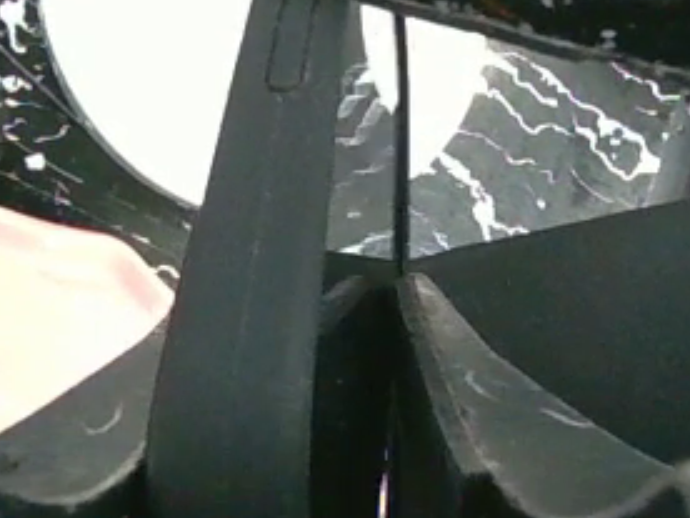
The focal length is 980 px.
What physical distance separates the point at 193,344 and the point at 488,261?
0.10 metres

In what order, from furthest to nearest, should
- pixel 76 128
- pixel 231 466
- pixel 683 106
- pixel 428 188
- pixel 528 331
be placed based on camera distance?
pixel 683 106, pixel 428 188, pixel 76 128, pixel 528 331, pixel 231 466

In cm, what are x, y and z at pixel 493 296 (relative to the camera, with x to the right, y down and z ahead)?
(2.5, 0.6, 16.9)

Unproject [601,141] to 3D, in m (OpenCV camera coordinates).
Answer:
(0.120, -0.055, 0.453)

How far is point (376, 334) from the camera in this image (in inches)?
4.86

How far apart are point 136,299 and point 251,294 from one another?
28.0 cm

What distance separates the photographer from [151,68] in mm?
298

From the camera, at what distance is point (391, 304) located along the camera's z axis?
13.0 cm

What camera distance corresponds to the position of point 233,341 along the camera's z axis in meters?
0.07

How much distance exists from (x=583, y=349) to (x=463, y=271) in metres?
0.03

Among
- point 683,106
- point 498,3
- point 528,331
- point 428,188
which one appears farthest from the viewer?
point 683,106

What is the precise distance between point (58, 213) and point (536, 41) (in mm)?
289

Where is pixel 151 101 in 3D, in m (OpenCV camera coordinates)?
(-0.060, -0.049, 0.297)

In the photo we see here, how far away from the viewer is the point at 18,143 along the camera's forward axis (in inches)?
13.81

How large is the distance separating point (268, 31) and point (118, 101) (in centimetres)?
20.2

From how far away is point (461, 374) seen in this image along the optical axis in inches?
3.94

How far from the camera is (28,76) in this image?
353 mm

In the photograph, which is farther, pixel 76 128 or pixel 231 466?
pixel 76 128

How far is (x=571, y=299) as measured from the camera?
0.17 meters

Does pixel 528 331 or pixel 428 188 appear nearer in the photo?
pixel 528 331

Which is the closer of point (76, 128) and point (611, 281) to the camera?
point (611, 281)

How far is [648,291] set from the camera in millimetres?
165

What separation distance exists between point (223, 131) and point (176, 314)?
0.069 ft
